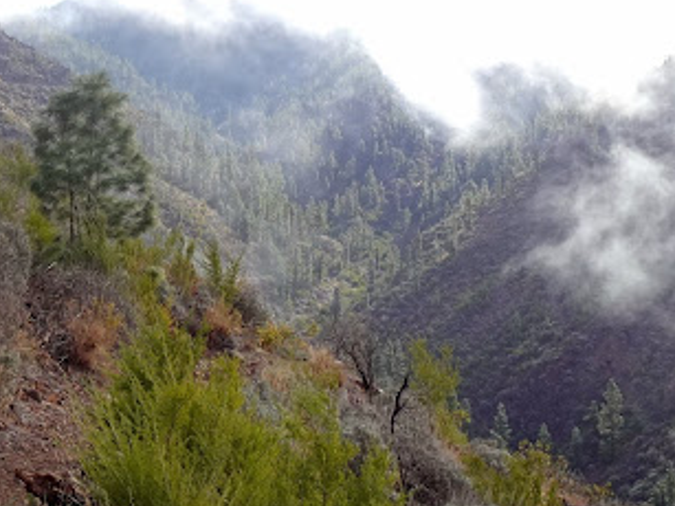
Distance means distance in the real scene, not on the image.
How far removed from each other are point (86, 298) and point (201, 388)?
19.5 ft

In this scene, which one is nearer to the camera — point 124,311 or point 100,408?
point 100,408

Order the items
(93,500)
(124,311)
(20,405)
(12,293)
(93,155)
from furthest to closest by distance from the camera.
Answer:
(93,155), (124,311), (12,293), (20,405), (93,500)

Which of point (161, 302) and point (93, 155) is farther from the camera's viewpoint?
point (93, 155)

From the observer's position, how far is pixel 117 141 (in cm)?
1732

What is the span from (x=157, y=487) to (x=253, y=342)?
10.4 metres

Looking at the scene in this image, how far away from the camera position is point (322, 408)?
23.5 ft

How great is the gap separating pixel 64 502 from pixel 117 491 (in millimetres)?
891

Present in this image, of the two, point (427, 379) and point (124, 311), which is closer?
point (124, 311)

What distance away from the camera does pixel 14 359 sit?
26.5ft

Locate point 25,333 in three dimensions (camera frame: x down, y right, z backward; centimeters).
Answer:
(98, -383, -964)

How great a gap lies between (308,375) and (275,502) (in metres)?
8.13

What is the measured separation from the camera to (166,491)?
4745 mm

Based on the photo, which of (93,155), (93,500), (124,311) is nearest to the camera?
(93,500)

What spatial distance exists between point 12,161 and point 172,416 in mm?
14129

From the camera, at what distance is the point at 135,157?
1784cm

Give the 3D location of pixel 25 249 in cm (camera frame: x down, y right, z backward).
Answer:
(-6, -466, -1164)

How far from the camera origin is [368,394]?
1532cm

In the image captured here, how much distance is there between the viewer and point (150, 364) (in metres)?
6.41

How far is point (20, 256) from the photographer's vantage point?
37.4 feet

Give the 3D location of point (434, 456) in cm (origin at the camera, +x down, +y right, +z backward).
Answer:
(270, 130, -1049)

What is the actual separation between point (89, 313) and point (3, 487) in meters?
5.02

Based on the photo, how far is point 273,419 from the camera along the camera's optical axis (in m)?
7.75
